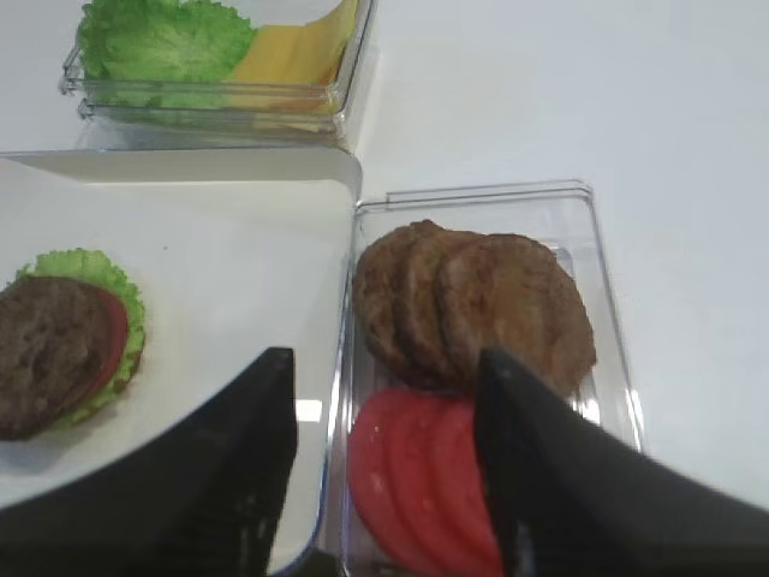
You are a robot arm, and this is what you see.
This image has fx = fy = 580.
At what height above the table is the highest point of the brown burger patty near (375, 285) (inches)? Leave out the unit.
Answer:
2.3
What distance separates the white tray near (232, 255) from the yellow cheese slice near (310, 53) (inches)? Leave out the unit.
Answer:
6.1
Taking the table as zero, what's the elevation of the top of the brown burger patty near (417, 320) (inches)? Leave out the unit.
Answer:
2.3
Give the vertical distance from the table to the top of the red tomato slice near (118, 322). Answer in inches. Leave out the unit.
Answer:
1.4
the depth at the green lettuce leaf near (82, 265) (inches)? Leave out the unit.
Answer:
14.3
